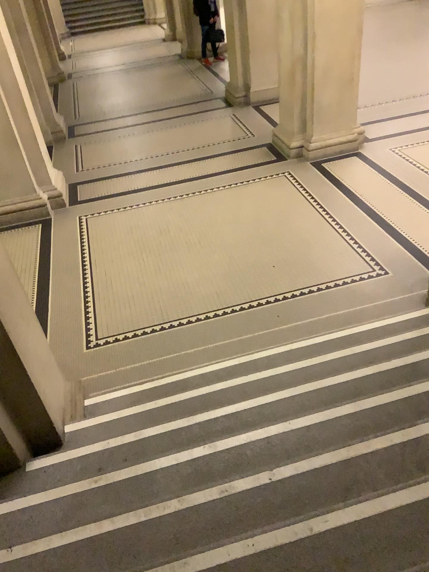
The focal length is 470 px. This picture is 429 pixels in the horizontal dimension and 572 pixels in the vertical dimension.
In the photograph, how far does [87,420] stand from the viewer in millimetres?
2957

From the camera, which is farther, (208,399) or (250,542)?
(208,399)

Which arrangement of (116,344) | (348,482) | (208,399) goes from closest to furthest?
(348,482) → (208,399) → (116,344)

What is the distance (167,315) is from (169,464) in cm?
197

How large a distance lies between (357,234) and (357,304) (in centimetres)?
105

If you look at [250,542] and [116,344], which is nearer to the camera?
[250,542]

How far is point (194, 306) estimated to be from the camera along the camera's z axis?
421cm

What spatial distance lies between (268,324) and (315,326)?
0.39 m

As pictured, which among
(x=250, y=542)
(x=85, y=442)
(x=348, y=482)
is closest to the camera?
(x=250, y=542)

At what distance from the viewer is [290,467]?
80.2 inches

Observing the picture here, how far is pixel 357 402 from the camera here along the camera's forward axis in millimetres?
2486

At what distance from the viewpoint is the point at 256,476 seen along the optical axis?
6.67 feet

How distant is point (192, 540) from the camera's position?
71.1 inches

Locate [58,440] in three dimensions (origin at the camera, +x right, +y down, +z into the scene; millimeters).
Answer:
(-903, 931, 2744)

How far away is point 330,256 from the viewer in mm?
4555

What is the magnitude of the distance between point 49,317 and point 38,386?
6.24ft

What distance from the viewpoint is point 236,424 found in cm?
257

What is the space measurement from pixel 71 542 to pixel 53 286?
314 cm

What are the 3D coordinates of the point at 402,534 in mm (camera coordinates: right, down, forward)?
(637, 858, 1595)

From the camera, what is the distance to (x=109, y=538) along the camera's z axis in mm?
1860

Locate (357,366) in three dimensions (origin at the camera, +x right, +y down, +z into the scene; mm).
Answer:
(892, 536, 2926)

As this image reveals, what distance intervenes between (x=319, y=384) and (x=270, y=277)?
174cm

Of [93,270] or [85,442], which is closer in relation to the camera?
[85,442]
